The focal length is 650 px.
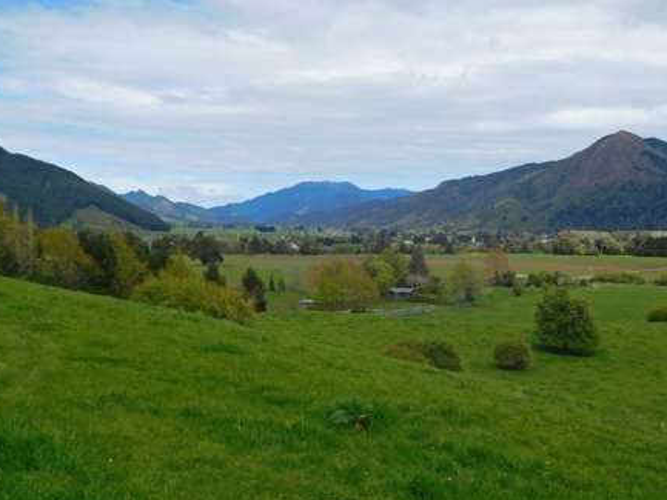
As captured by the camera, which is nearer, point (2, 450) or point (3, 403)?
point (2, 450)

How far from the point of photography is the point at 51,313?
20.9m

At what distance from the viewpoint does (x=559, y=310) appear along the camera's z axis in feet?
195

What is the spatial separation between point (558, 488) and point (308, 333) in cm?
4329

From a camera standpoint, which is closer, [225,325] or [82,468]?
[82,468]

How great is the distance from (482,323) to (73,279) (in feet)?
161

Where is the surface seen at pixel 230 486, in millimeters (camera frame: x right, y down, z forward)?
(-1452, 3366, 9196)

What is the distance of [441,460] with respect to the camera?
1104 cm

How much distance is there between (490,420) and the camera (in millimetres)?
14002

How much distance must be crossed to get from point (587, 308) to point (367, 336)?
20797mm

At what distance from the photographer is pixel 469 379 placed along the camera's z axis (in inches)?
903

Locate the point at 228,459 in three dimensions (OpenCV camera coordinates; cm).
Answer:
(-165, 333, 1030)

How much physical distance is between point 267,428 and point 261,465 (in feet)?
5.67

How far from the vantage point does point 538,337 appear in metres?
62.3

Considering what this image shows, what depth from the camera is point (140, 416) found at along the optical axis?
39.4ft

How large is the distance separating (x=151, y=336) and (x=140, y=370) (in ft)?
12.8

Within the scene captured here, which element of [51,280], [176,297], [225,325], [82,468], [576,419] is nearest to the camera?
[82,468]

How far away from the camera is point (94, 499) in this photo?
8113 millimetres

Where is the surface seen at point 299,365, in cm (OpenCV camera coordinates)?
(-89, 311, 1737)

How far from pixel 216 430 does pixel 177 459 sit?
168cm

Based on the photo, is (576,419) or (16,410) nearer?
(16,410)

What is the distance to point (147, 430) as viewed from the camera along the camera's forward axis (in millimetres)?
11253

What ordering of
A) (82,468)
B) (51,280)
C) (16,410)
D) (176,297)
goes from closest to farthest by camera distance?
(82,468) < (16,410) < (176,297) < (51,280)
